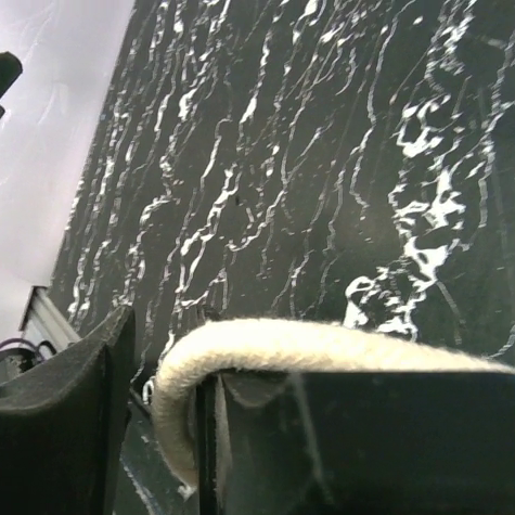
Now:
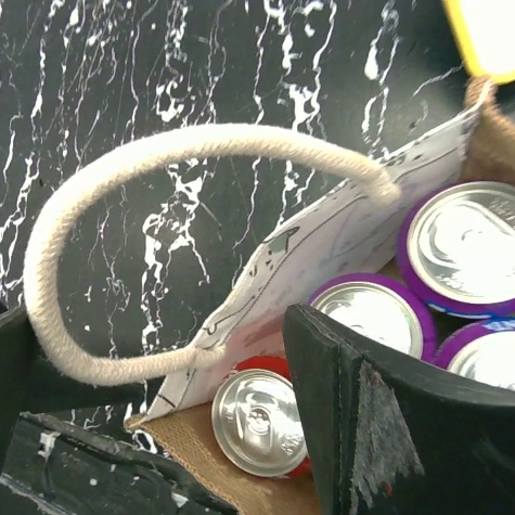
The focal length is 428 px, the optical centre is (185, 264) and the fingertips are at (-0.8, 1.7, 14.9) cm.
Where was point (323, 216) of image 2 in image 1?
out of view
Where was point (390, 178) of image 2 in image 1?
out of view
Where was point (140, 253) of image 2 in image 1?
[337, 319]
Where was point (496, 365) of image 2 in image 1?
out of view
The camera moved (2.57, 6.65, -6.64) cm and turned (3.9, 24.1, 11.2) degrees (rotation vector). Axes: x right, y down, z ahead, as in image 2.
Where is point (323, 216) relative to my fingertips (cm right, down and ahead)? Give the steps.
Same point in image 1: out of view, so can't triangulate
Depth by eye ≈ 19.4 cm
Right of the camera = (x - centre x) × depth / focal length = (323 - 185) × 19.4 / 428 = 6.3 cm
Down from the camera = (y - centre y) × depth / focal length = (216 - 264) × 19.4 / 428 = -2.2 cm
From the fingertips = (right, down, depth) - fingertips = (6.3, -2.2, 19.4) - (-0.8, 1.7, 14.9) = (7.1, -3.9, 4.5) cm
Is that point where the fingertips would close? no
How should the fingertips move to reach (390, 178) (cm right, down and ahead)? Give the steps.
Same point in image 1: out of view, so can't triangulate
Depth by eye ≈ 17.8 cm
Right of the camera = (x - centre x) × depth / focal length = (390 - 185) × 17.8 / 428 = 8.5 cm
Down from the camera = (y - centre y) × depth / focal length = (178 - 264) × 17.8 / 428 = -3.6 cm
From the fingertips = (right, down, depth) - fingertips = (8.5, -3.6, 17.8) - (-0.8, 1.7, 14.9) = (9.3, -5.3, 2.9) cm
Is that point where the fingertips would close? no
